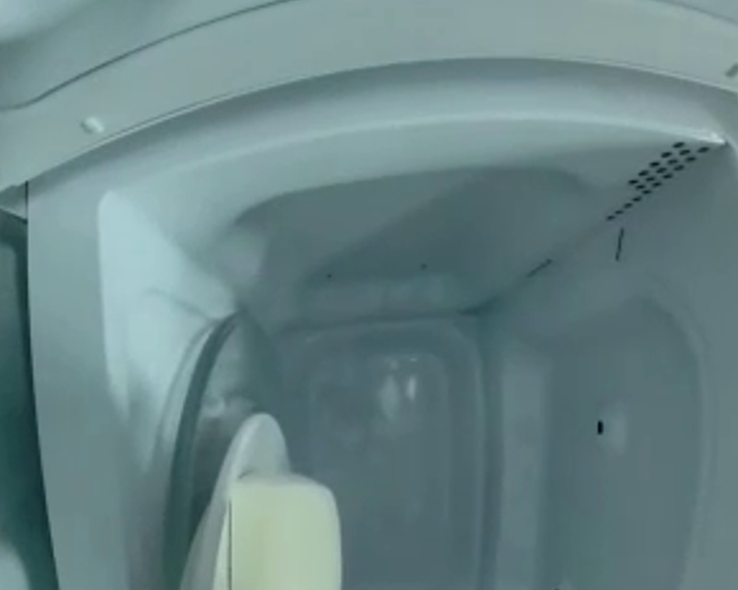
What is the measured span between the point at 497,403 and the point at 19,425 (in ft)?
1.06

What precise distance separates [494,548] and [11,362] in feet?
1.16

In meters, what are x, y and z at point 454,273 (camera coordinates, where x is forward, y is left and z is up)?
(0.290, -0.058, 0.016)

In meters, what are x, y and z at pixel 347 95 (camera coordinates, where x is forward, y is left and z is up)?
(0.098, 0.003, 0.048)

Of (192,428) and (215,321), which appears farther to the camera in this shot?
(215,321)

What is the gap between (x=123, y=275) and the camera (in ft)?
0.34

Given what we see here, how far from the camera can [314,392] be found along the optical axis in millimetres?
330

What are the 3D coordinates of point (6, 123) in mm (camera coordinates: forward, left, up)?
(68, 78, 50)

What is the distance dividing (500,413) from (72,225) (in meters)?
0.31

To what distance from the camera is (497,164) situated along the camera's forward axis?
12.5 centimetres

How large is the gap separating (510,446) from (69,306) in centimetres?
31.0

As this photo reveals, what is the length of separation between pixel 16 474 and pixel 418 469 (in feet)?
0.99

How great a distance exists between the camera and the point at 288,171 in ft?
0.38

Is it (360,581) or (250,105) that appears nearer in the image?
(250,105)

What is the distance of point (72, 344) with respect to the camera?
0.09 m

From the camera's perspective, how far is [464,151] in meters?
0.12

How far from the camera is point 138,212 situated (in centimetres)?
10.7

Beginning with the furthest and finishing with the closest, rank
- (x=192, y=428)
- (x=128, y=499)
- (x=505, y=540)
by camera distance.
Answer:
(x=505, y=540) > (x=192, y=428) > (x=128, y=499)

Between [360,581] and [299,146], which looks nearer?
[299,146]

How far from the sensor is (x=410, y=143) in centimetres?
11.2

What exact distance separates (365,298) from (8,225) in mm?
255

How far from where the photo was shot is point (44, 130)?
0.08 m

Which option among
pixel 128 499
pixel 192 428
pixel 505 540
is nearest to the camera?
pixel 128 499
